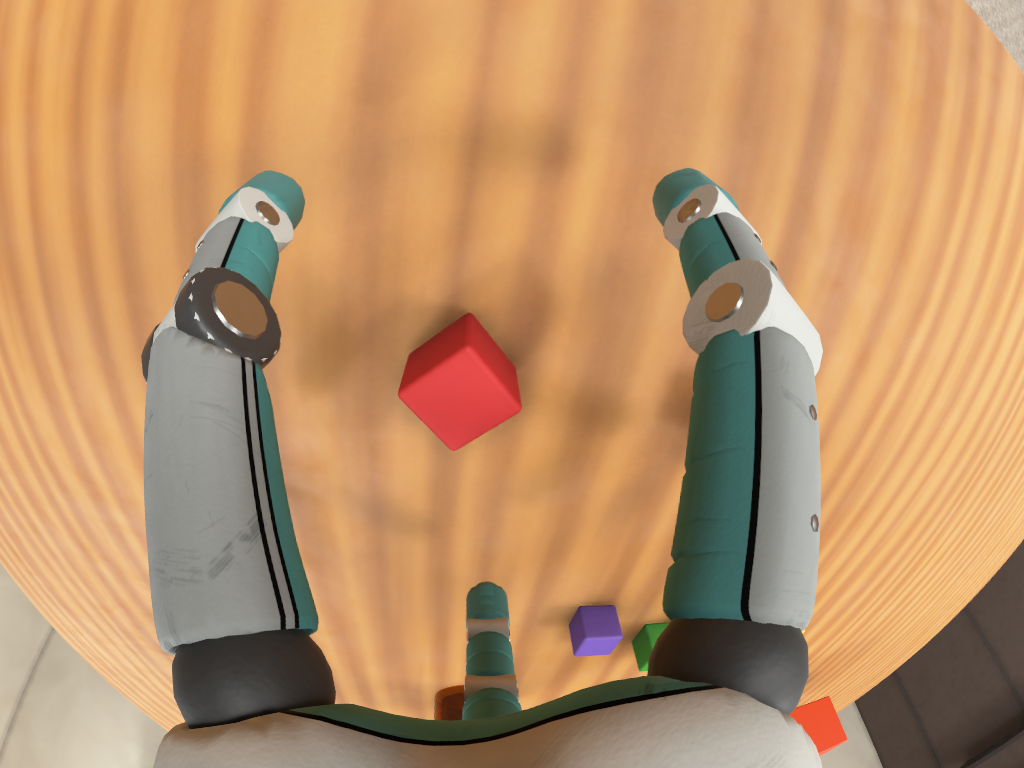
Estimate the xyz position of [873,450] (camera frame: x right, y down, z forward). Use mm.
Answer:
(226, 42, 219)

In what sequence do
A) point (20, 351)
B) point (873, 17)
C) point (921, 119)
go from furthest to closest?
point (20, 351), point (921, 119), point (873, 17)

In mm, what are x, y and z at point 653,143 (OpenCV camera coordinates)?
(48, -81, 133)

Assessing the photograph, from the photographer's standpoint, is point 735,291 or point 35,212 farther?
point 35,212

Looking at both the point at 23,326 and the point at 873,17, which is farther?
the point at 23,326

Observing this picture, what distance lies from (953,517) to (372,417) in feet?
1.751

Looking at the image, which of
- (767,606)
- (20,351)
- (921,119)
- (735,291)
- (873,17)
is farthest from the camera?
(20,351)

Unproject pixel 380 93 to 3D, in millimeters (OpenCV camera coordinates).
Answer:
(-42, -92, 120)

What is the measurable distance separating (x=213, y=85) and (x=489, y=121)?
0.099 m

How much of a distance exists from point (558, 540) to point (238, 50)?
25.7 cm

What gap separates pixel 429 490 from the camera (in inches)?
8.00

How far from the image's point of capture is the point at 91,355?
6.03 inches

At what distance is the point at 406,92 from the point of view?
0.395ft

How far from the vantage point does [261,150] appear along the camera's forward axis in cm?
12.4

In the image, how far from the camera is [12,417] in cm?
16.5

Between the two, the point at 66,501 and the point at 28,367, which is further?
the point at 66,501

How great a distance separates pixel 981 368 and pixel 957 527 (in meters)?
0.255

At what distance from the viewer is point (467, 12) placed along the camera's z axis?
108 mm

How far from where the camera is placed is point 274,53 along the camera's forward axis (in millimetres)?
107

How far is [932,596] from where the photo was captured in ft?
1.342

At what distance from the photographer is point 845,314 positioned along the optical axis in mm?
170

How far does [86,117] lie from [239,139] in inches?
3.24

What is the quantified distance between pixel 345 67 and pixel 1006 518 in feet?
2.740
